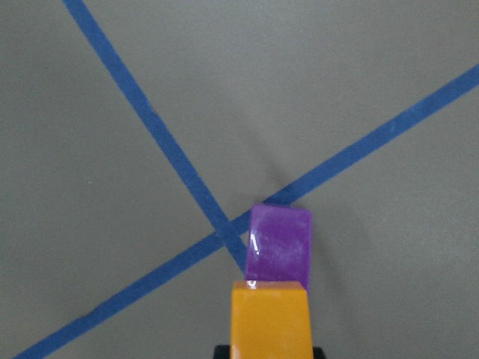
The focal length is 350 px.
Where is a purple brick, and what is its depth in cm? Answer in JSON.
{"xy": [278, 256], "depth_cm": 17.3}
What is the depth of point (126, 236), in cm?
20.3
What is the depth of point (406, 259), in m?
0.19
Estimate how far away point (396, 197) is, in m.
0.19
